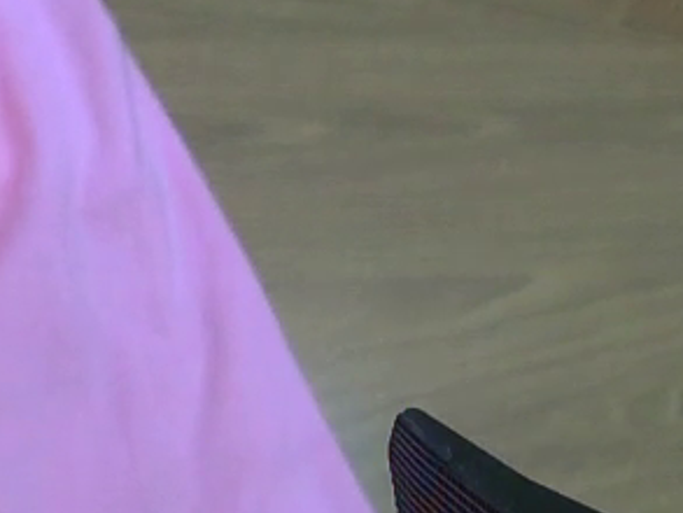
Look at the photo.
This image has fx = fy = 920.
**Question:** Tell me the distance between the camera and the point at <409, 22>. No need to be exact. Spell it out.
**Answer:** four hundred twenty millimetres

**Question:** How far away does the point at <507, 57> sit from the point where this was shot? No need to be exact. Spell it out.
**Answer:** four hundred forty-three millimetres

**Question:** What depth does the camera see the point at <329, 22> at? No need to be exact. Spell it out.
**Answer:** three hundred ninety-seven millimetres

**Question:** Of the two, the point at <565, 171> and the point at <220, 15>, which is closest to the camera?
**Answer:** the point at <220, 15>

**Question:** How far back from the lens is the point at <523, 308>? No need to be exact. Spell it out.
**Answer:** three hundred eighty-nine millimetres

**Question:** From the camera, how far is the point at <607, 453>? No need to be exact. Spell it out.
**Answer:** three hundred eighty-two millimetres

